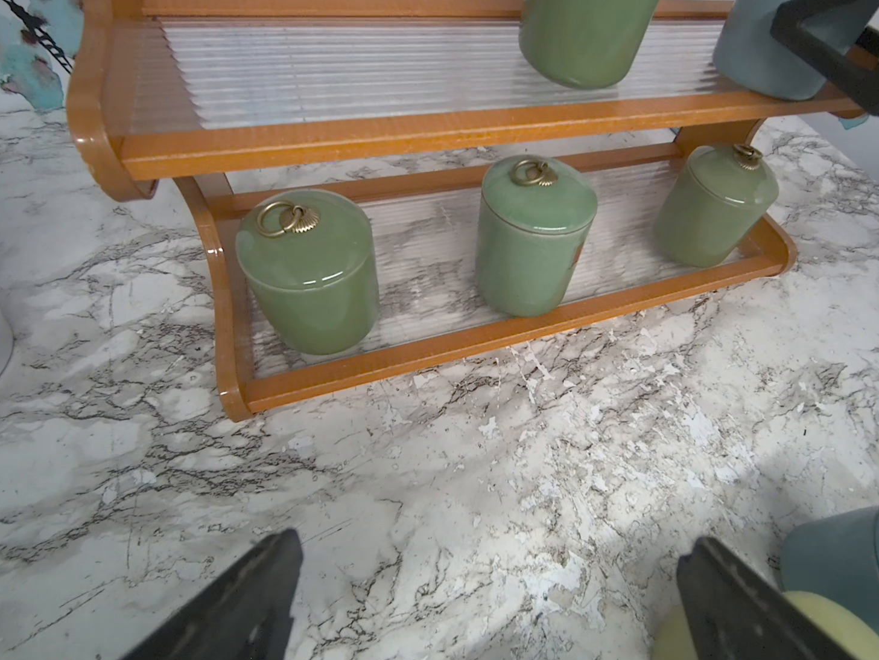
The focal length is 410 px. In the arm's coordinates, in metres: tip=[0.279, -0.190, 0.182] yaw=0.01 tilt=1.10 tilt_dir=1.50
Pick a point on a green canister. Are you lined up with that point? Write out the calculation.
Green canister: pixel (306, 252)
Going straight down, the gripper lands at: (443, 600)
Error right in the picture: about -0.090 m
Error up in the picture: about 0.146 m
Picture right, in the arm's axes = (cos(yaw), sin(yaw)) = (cos(0.01), sin(0.01)) = (1.000, 0.010)
Picture up, in the arm's axes = (-sin(yaw), cos(yaw)) = (-0.010, 1.000)
Move = error right * picture right + error up * picture up = -0.090 * (1.000, 0.010) + 0.146 * (-0.010, 1.000) = (-0.091, 0.145) m
New position = tip + move = (0.279, -0.190) + (-0.091, 0.145) = (0.188, -0.045) m
Distance to move = sqrt((-0.091)^2 + 0.145^2) = 0.171 m
Lined up (within 0.02 m)? 0.171 >= 0.02, so no
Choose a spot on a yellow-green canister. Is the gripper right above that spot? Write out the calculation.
Yellow-green canister: pixel (724, 194)
Going straight down, the gripper lands at: (443, 600)
Error right in the picture: about 0.202 m
Error up in the picture: about 0.248 m
Picture right, in the arm's axes = (cos(yaw), sin(yaw)) = (cos(0.01), sin(0.01)) = (1.000, 0.010)
Picture up, in the arm's axes = (-sin(yaw), cos(yaw)) = (-0.010, 1.000)
Move = error right * picture right + error up * picture up = 0.202 * (1.000, 0.010) + 0.248 * (-0.010, 1.000) = (0.200, 0.250) m
New position = tip + move = (0.279, -0.190) + (0.200, 0.250) = (0.479, 0.060) m
Distance to move = sqrt(0.200^2 + 0.250^2) = 0.320 m
Lined up (within 0.02 m)? 0.320 >= 0.02, so no
